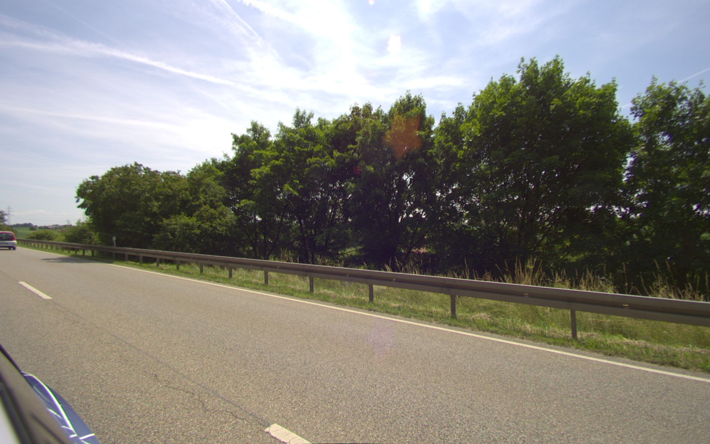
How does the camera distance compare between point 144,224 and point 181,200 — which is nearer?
point 144,224

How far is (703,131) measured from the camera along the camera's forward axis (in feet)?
39.8

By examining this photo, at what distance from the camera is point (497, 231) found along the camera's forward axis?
18.4 meters

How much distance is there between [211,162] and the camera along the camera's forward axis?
95.9ft

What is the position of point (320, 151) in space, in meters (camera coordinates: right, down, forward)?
(-1.74, -3.99, 22.07)

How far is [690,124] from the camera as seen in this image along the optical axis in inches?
461

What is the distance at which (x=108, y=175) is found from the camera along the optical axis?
70.7 ft

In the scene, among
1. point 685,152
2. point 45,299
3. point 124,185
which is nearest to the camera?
point 45,299

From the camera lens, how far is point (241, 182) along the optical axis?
2947 centimetres

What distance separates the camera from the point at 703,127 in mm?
12947

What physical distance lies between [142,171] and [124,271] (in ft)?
33.4

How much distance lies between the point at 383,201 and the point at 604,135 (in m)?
8.81

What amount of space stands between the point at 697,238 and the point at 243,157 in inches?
993

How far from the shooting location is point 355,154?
2040 centimetres

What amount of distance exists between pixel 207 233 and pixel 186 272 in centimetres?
521

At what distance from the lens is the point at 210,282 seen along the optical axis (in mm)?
11853

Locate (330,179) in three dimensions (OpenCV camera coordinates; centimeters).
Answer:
(-119, -252, 2322)

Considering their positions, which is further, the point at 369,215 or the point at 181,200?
the point at 181,200

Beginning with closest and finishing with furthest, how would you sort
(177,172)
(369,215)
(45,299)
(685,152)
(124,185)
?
(45,299) → (685,152) → (369,215) → (124,185) → (177,172)

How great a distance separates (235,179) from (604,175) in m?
25.0

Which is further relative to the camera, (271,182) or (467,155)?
(271,182)

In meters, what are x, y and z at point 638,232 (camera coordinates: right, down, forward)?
(11.08, 0.44, 14.16)

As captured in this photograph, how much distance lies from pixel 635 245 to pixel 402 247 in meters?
12.7
